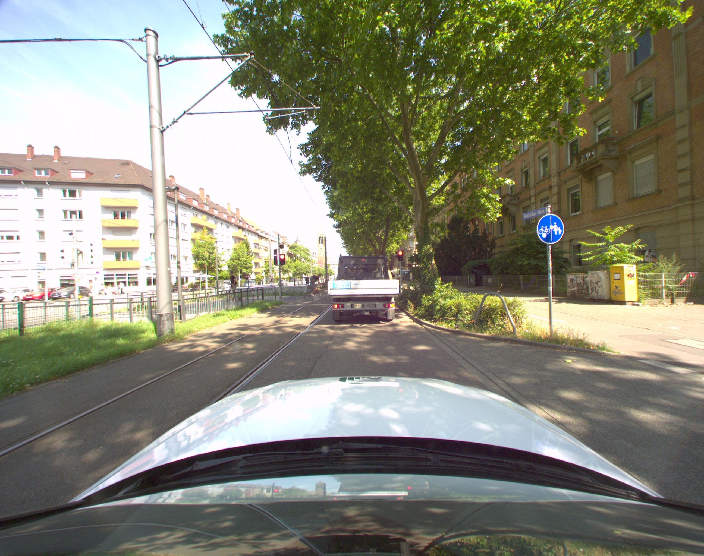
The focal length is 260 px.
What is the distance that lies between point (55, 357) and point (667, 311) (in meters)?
14.7

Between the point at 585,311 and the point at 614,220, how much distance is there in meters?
11.8

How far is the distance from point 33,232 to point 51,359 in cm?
4909

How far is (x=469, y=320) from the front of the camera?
6985 mm

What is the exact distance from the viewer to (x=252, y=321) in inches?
366

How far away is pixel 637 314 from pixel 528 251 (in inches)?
300

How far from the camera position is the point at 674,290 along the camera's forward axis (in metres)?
9.91

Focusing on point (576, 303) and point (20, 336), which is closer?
point (20, 336)

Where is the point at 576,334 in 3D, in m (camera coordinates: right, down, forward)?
(4.73, 1.23, 5.68)

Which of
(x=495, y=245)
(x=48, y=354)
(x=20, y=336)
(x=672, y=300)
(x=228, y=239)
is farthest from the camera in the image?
(x=228, y=239)

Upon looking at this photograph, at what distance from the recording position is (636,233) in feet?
48.0

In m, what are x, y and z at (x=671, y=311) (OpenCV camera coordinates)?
(8.99, 0.99, 7.52)

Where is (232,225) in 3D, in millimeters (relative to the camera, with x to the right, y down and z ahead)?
(-30983, -12531, 65736)

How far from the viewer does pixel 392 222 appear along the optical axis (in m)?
27.6

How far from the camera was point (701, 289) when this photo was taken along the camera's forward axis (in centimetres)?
897

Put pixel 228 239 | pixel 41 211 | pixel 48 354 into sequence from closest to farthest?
pixel 48 354
pixel 41 211
pixel 228 239

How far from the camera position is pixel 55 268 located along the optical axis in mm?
35708

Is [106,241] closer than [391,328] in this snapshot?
No

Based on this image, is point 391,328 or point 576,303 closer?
point 391,328

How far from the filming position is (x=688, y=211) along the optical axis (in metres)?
12.0

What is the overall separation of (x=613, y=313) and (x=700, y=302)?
12.2 ft

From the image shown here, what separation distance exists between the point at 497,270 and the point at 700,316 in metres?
11.7

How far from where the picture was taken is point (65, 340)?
6.33 metres
